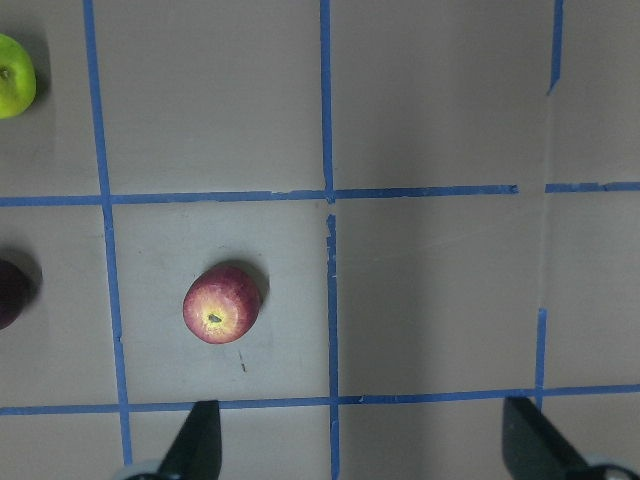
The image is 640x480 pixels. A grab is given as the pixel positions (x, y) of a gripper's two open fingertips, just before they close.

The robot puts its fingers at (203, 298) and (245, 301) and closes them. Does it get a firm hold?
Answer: No

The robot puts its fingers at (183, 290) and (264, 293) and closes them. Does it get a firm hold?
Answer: Yes

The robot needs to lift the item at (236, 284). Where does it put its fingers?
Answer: [[187, 280], [260, 325]]

